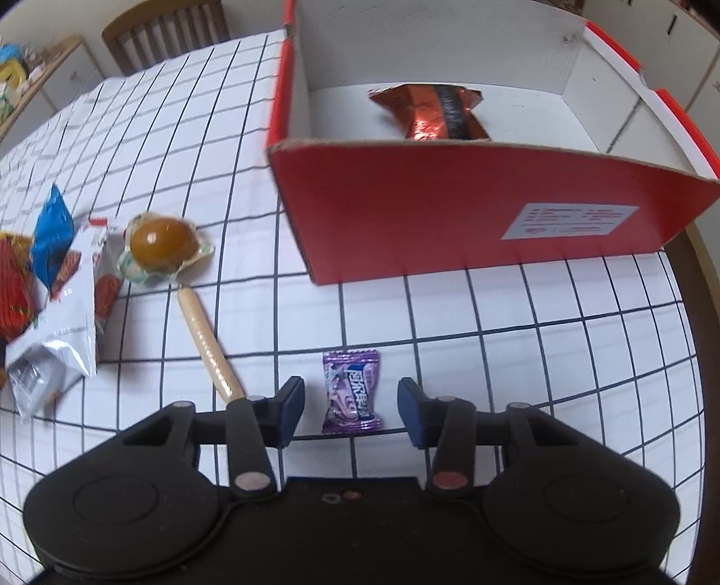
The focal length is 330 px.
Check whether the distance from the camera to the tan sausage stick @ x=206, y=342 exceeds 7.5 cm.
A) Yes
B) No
A) Yes
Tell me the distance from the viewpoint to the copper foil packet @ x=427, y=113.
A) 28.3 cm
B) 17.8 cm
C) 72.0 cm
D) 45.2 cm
B) 17.8 cm
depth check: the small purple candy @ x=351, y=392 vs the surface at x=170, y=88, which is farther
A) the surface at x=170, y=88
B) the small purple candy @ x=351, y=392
A) the surface at x=170, y=88
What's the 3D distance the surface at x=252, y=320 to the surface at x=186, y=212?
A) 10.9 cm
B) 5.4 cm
A) 10.9 cm
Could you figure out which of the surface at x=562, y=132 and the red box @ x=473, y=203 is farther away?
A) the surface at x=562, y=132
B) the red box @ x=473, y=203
A) the surface at x=562, y=132
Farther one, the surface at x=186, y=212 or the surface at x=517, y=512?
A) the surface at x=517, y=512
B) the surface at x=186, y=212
B) the surface at x=186, y=212
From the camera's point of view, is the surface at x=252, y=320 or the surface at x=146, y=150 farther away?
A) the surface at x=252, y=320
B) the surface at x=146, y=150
B) the surface at x=146, y=150
